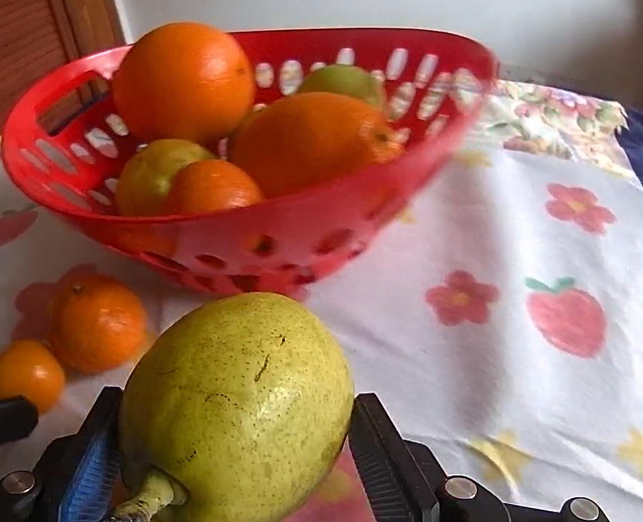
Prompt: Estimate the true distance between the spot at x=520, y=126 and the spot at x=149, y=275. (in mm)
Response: approx. 954 millimeters

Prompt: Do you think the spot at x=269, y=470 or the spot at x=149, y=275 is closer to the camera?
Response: the spot at x=269, y=470

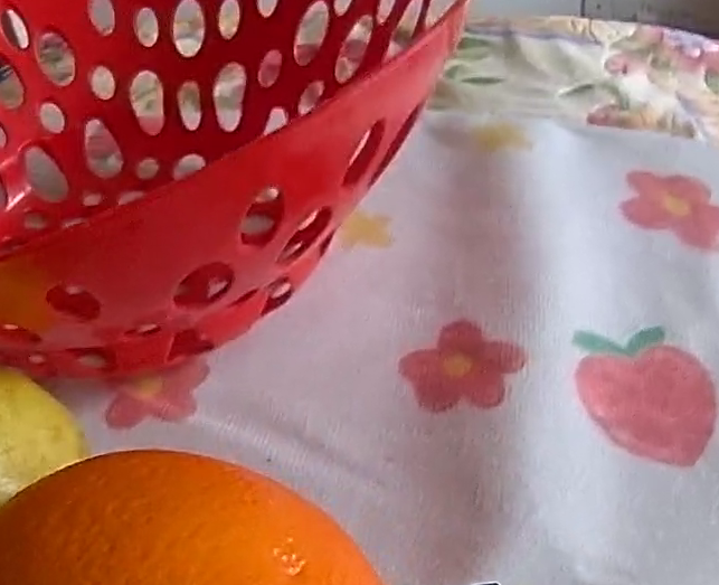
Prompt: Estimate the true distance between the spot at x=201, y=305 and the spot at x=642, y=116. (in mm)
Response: approx. 886 millimeters

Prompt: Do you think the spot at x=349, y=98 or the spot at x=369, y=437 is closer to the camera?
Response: the spot at x=349, y=98

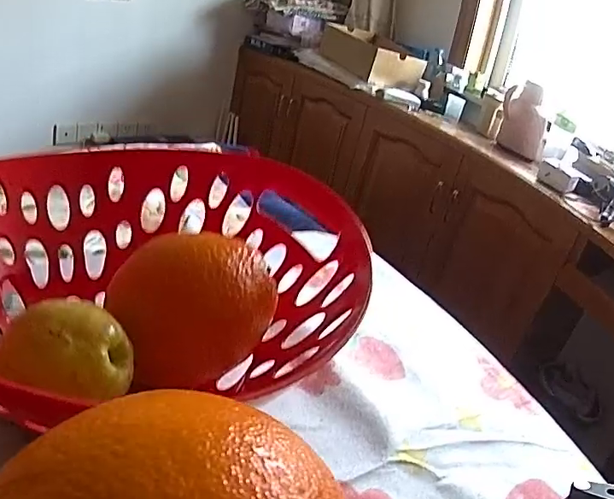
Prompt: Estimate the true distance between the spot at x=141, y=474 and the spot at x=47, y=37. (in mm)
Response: approx. 1981 millimeters

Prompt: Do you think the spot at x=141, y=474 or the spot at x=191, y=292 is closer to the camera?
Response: the spot at x=141, y=474

